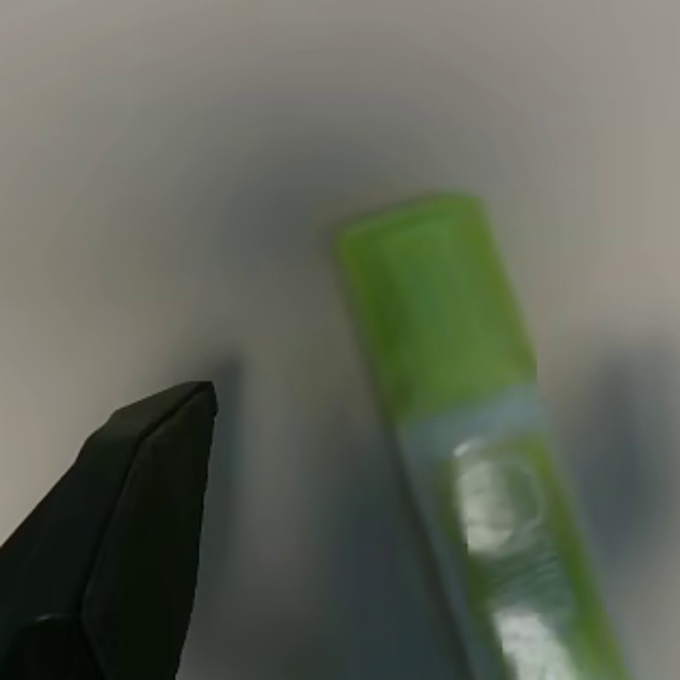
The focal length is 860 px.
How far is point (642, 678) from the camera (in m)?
0.14
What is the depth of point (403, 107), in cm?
15.2
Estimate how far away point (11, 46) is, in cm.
14.9
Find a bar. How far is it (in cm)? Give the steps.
Location: (464, 438)
Edges: (412, 495), (550, 451)
Span in pixels = √((550 − 412)² + (495 − 451)²) = 145 px
Real span ≈ 2.4 cm
Depth = focal length × real span ÷ span in pixels = 860 × 2.4 ÷ 145 = 14.2 cm
